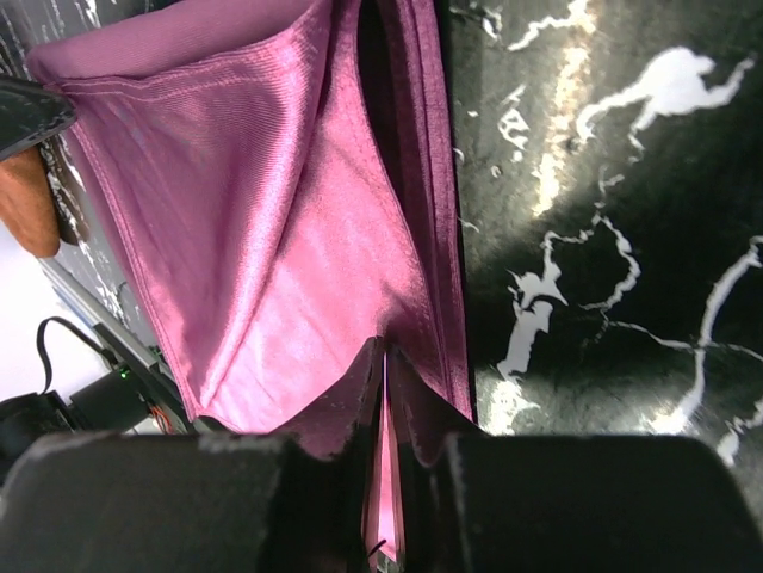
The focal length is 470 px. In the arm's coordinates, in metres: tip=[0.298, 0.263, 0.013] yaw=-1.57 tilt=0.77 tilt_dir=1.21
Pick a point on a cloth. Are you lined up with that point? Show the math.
Cloth: at (279, 239)
Going straight down, the gripper lands at: (386, 348)
Gap right in the image ≈ -0.042 m
Gap up in the image ≈ 0.027 m
Image right, in the arm's axes = (cos(yaw), sin(yaw)) = (cos(-1.57), sin(-1.57)) = (0.001, -1.000)
Image up, in the arm's axes = (-sin(yaw), cos(yaw)) = (1.000, 0.001)
Move = gap right · image right + gap up · image up = -0.042 · (0.001, -1.000) + 0.027 · (1.000, 0.001) = (0.027, 0.042) m
Target = tip + move = (0.298, 0.263) + (0.027, 0.042) = (0.325, 0.305) m
Distance to move = √(0.027² + 0.042²) = 0.050 m
Lined up (within 0.02 m)? 0.050 ≥ 0.02, so no
